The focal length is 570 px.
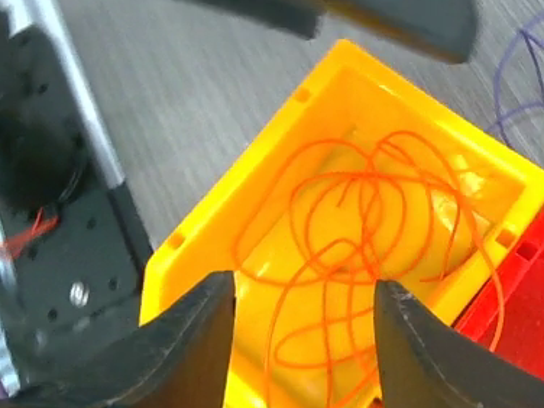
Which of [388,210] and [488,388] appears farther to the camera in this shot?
[388,210]

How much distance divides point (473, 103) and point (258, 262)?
15.7cm

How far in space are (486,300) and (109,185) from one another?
237 millimetres

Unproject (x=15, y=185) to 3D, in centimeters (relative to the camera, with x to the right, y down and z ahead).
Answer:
(-13.3, -0.9, 30.3)

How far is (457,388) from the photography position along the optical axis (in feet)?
0.240

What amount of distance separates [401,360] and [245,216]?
183 mm

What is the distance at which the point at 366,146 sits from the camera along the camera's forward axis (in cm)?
32.3

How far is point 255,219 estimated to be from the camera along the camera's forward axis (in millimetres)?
302

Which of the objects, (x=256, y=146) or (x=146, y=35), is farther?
(x=146, y=35)

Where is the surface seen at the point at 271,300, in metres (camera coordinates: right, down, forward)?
(0.000, 0.054, 0.319)

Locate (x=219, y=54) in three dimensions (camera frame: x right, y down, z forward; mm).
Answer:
(-33, -96, 371)

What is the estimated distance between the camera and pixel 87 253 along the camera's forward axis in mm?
344

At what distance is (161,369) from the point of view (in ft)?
0.278

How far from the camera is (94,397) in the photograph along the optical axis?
69 mm

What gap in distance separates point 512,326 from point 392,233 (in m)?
0.081

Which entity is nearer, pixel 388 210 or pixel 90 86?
pixel 388 210

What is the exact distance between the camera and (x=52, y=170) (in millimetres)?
324

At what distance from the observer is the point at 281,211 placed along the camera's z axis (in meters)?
0.325

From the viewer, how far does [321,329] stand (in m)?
0.309

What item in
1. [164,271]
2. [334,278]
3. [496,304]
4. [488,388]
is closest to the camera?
[488,388]

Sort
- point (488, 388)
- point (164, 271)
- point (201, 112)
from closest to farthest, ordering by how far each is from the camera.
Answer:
point (488, 388)
point (164, 271)
point (201, 112)

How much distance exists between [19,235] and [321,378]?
203 mm
